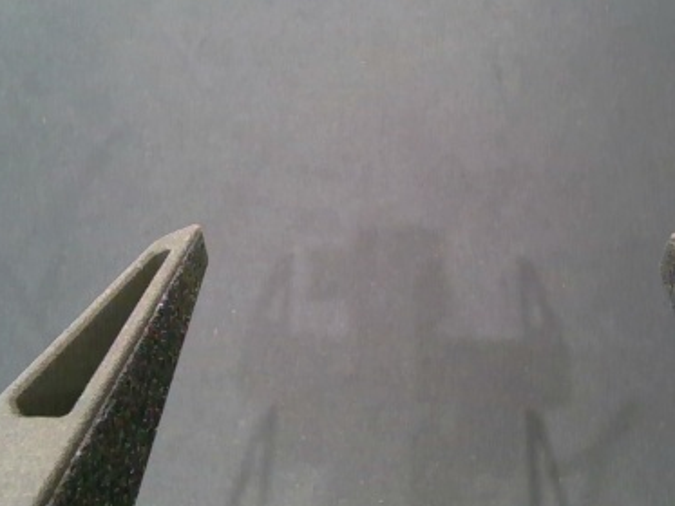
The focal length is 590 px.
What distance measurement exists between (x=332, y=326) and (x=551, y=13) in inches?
8.51

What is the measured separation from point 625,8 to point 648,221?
13.6 cm

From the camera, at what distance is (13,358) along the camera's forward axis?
10.06 inches

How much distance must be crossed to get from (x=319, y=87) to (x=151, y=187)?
3.87 inches

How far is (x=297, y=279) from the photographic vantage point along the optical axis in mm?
264

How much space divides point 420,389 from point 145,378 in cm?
16.3

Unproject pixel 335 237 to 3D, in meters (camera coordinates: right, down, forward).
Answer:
(0.000, -0.007, 0.271)

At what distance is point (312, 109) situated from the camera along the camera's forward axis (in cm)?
30.3

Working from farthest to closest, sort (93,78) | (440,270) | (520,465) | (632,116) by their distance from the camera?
(93,78) > (632,116) > (440,270) > (520,465)

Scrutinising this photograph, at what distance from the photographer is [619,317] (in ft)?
0.806

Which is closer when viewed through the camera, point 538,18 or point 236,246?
point 236,246

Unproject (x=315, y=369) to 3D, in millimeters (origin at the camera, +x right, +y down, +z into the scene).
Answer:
(-8, 49, 246)

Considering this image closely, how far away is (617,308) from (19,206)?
278mm

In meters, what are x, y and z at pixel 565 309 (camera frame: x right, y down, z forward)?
(0.100, 0.025, 0.249)

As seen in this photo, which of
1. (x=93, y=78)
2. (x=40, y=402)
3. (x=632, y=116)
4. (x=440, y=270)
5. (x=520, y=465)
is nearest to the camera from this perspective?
(x=40, y=402)

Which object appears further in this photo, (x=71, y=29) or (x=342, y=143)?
(x=71, y=29)

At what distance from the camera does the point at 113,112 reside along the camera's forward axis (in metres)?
0.309

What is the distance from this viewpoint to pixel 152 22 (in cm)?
33.4

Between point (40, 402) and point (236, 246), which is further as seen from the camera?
point (236, 246)

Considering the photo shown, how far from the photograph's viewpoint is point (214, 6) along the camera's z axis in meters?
0.337

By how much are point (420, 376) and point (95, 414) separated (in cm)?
17.9

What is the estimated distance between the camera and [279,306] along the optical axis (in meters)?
0.259

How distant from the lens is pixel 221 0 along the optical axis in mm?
338
